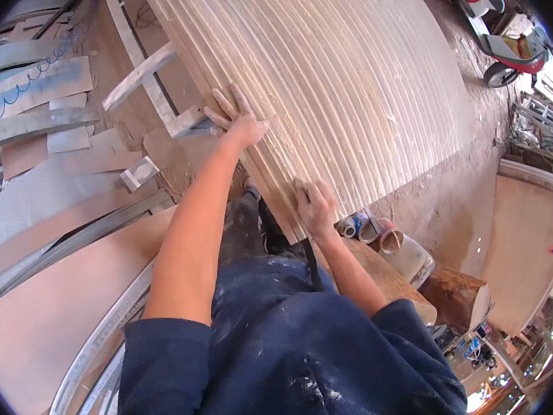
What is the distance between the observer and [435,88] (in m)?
0.40

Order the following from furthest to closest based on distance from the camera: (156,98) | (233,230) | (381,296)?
(233,230)
(156,98)
(381,296)

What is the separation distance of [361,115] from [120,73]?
1.31m

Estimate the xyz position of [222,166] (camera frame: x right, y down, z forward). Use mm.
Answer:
(-74, -56, 281)

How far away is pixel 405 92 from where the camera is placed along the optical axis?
405mm

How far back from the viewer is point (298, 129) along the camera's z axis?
0.44 m

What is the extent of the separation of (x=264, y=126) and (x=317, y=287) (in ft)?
1.22

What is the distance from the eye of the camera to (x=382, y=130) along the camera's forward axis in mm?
444

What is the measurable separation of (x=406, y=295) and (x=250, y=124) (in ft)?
2.84

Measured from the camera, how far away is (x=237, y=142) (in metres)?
0.33

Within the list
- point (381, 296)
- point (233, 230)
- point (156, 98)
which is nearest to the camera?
point (381, 296)

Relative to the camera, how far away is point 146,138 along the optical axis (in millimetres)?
1084

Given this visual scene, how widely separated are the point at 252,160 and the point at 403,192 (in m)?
1.28

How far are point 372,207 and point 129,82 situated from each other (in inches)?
57.04

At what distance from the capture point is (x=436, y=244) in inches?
57.56

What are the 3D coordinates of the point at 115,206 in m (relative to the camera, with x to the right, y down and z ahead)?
(-0.899, -0.007, 0.940)

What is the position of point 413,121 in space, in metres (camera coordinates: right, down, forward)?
(0.359, -0.223, 0.436)

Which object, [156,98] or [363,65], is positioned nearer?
[363,65]

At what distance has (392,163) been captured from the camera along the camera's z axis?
0.47 meters

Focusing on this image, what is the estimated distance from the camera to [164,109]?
443mm

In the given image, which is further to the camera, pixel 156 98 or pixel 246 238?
pixel 246 238

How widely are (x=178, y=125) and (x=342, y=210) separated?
0.46 metres

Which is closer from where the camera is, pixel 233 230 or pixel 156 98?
pixel 156 98
